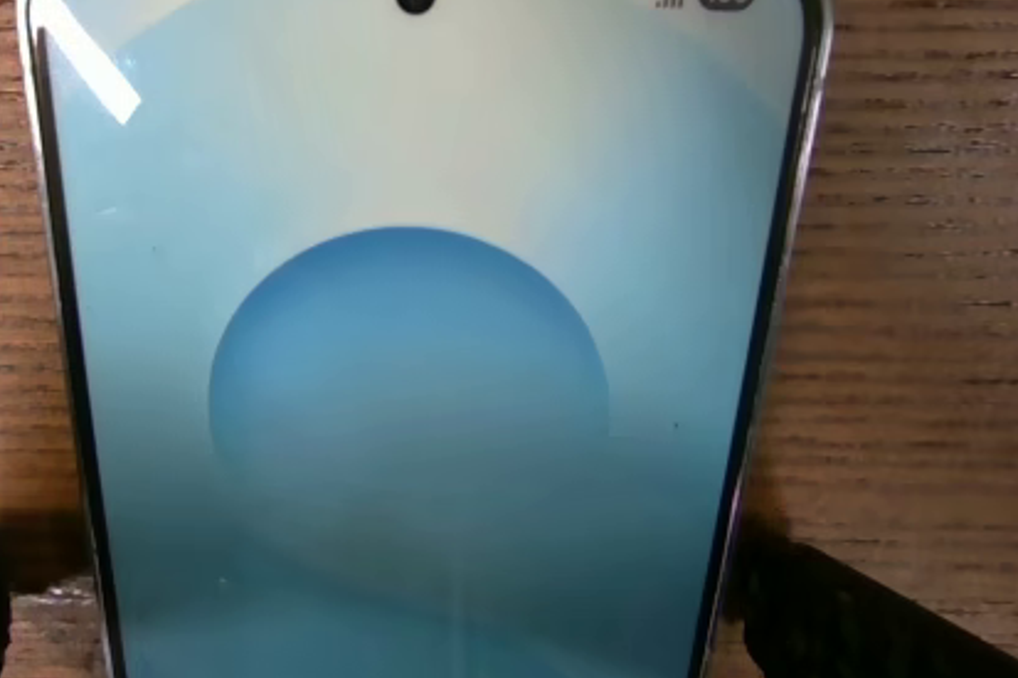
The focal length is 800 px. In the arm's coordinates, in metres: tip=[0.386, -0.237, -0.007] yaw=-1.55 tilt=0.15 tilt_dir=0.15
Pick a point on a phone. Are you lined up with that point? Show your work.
Phone: at (422, 146)
Going straight down, the gripper lands at: (385, 580)
Gap right in the picture ~ 0.003 m
Gap up in the picture ~ 0.052 m
Picture right, in the arm's axes = (cos(yaw), sin(yaw)) = (cos(-1.55), sin(-1.55)) = (0.021, -1.000)
Picture up, in the arm's axes = (-sin(yaw), cos(yaw)) = (1.000, 0.021)
Move = gap right * picture right + gap up * picture up = 0.003 * (0.021, -1.000) + 0.052 * (1.000, 0.021) = (0.052, -0.002) m
New position = tip + move = (0.386, -0.237) + (0.052, -0.002) = (0.438, -0.239) m
Distance to move = sqrt(0.052**2 + (-0.002)**2) = 0.052 m
Lined up (within 0.02 m)? 0.052 >= 0.02, so no
